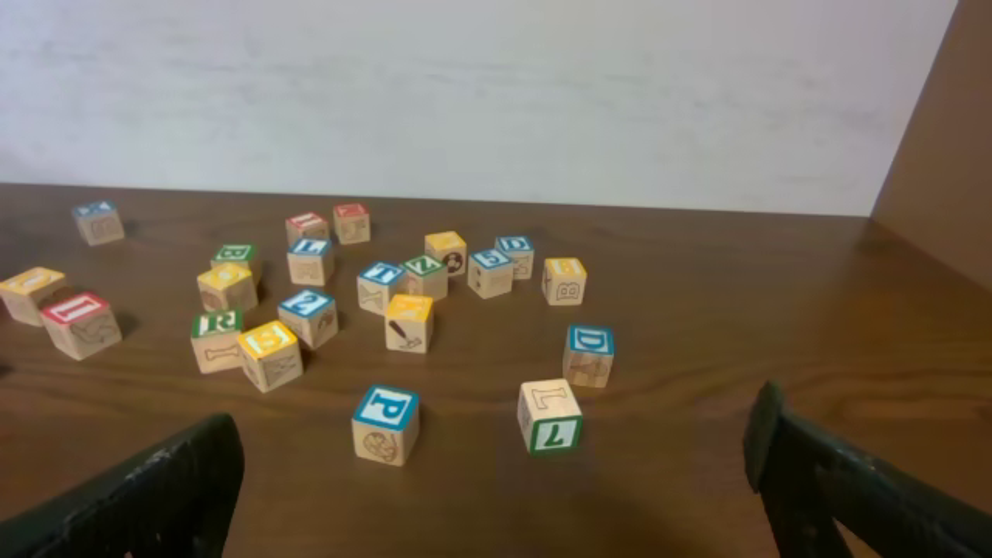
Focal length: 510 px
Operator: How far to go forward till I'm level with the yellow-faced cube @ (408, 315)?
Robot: 0.242m ahead.
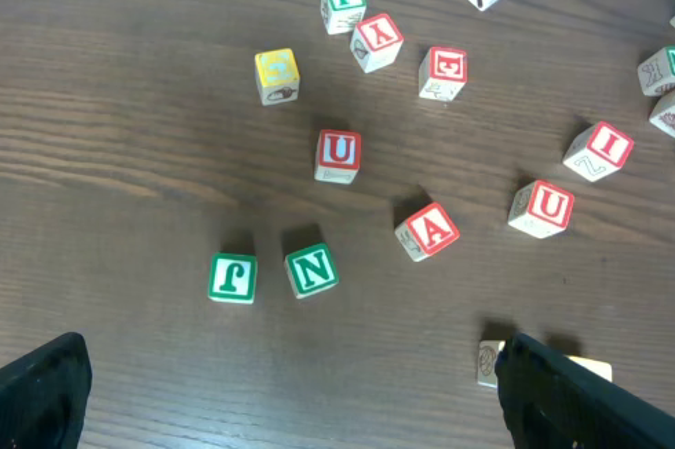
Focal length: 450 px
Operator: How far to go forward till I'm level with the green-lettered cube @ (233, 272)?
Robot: 0.179m ahead.
